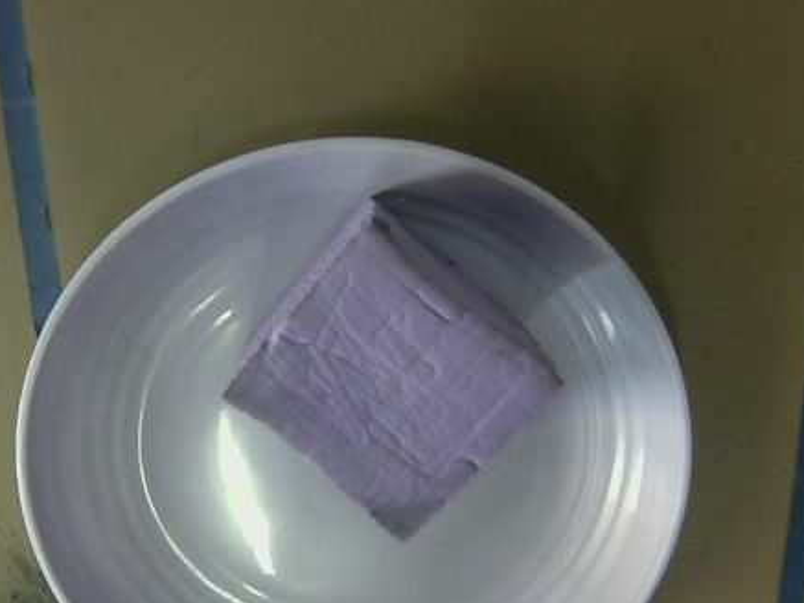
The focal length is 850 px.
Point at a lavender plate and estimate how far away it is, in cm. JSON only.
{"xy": [135, 484], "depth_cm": 27.5}
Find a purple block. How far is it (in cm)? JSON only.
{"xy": [392, 375], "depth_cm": 21.4}
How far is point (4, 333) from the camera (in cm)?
26.7
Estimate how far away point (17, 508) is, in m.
0.285
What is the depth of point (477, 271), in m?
0.251
